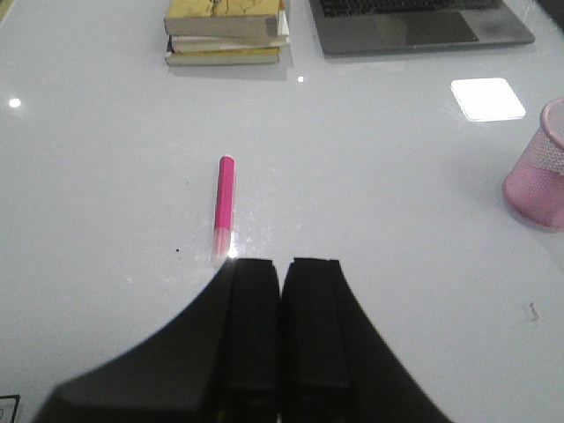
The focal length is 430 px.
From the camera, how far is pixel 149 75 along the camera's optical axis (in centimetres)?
57.6

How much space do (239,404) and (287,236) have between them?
0.34 m

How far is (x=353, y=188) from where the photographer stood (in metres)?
0.45

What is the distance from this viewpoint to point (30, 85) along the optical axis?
56.3 cm

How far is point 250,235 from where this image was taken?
415 millimetres

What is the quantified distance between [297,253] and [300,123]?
179 millimetres

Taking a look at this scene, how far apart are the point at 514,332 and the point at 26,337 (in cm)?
39.6

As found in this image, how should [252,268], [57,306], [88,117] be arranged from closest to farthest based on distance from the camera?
[252,268] < [57,306] < [88,117]

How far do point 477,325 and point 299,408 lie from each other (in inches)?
13.21

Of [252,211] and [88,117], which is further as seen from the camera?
[88,117]

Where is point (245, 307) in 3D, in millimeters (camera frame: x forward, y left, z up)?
(93, 8, -25)

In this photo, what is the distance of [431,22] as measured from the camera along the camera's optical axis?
640 mm

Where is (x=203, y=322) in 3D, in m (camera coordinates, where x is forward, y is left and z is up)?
(0.084, 0.015, -0.025)

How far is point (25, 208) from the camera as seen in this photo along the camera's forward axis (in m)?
0.44

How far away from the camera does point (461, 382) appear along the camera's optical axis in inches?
13.06

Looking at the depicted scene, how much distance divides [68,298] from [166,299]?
8.5 centimetres

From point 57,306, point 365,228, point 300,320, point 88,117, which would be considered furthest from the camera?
point 88,117

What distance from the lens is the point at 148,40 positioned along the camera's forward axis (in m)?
0.63

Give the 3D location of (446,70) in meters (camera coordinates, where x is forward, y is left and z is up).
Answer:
(0.578, -0.217, 0.161)

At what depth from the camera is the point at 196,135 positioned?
50.4 centimetres

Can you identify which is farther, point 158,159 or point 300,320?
point 158,159

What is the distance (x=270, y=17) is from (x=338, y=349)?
1.726 ft

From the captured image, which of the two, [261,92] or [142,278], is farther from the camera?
[261,92]
